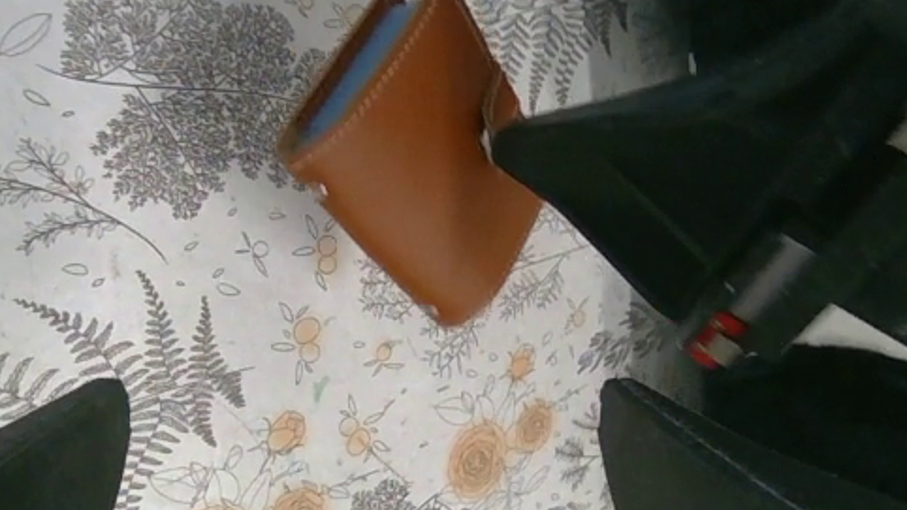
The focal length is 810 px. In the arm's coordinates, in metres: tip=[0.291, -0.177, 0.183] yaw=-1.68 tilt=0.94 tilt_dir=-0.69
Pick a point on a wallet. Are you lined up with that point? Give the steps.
Wallet: pixel (411, 100)
Spot straight below the gripper: (84, 284)
Error right in the picture ≈ 0.073 m
Error up in the picture ≈ 0.060 m
Picture right, in the arm's axes = (cos(yaw), sin(yaw)) = (cos(-1.68), sin(-1.68)) = (-0.109, -0.994)
Picture up, in the arm's axes = (-sin(yaw), cos(yaw)) = (0.994, -0.109)
Move = error right · picture right + error up · picture up = 0.073 · (-0.109, -0.994) + 0.060 · (0.994, -0.109) = (0.052, -0.079) m
Target = tip + move = (0.291, -0.177) + (0.052, -0.079) = (0.343, -0.256) m
Length of the move = √(0.052² + (-0.079)²) = 0.095 m
Lined up (within 0.02 m)? 0.095 ≥ 0.02, so no
